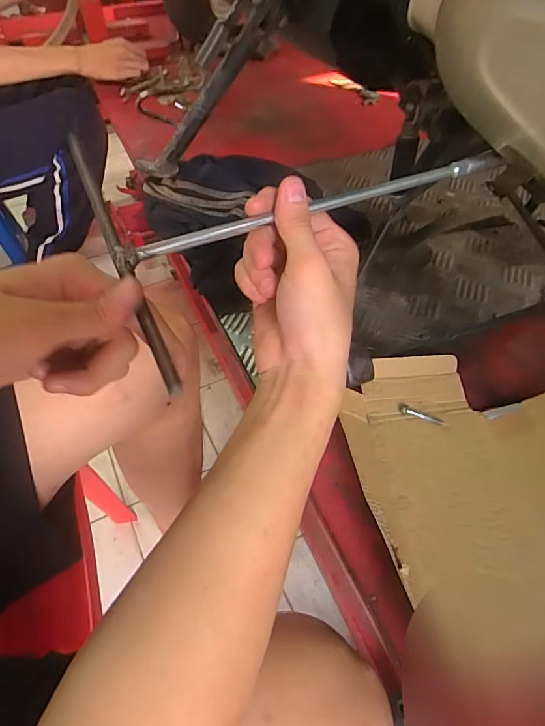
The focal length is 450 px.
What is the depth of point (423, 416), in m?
0.430
